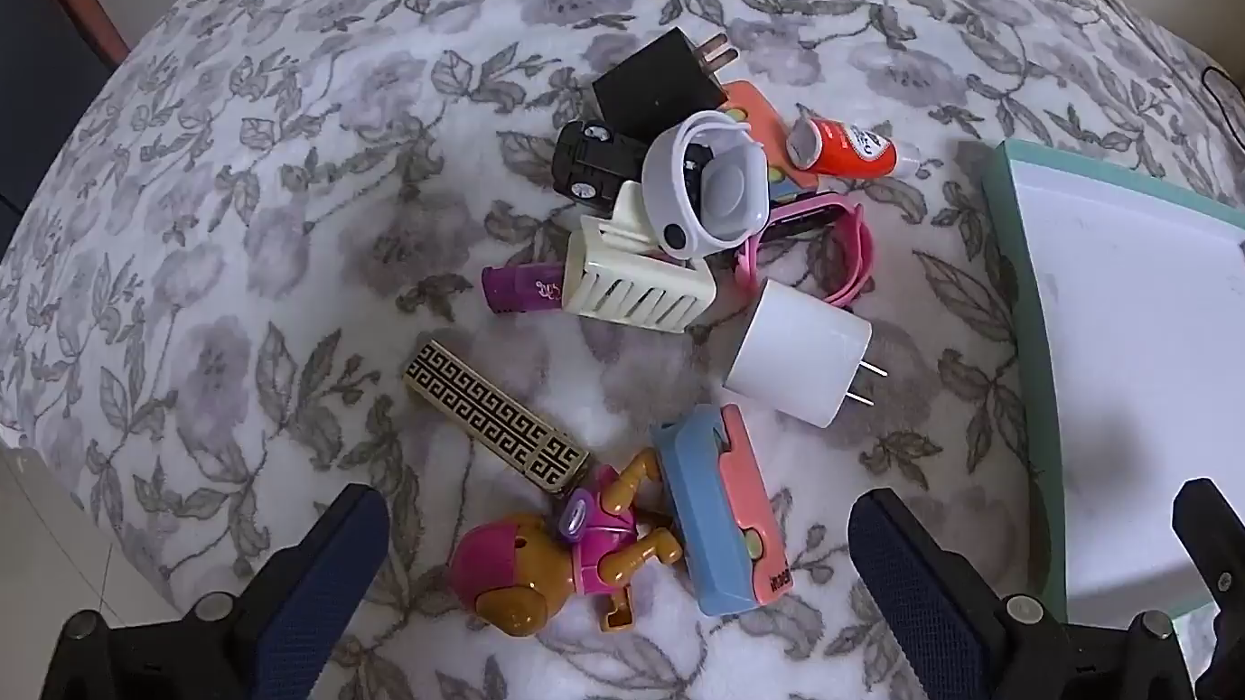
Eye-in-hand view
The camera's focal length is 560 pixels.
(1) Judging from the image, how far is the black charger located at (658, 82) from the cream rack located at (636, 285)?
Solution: About 9.8cm
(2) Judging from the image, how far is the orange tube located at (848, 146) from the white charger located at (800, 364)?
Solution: About 9.9cm
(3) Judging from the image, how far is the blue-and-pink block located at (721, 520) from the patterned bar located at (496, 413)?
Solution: About 8.9cm
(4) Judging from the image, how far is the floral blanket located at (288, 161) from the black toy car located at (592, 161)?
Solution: About 20.2cm
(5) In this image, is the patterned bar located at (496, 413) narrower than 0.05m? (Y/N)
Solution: Y
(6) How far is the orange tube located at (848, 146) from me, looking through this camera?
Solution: About 20.9cm
